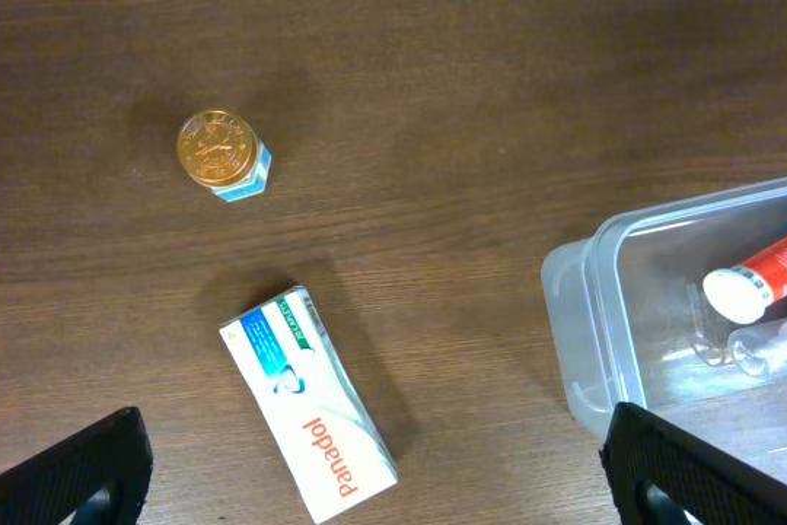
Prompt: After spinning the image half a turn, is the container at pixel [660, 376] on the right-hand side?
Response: no

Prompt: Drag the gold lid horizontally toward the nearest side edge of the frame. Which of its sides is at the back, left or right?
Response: right

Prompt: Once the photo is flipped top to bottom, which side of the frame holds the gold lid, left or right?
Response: left

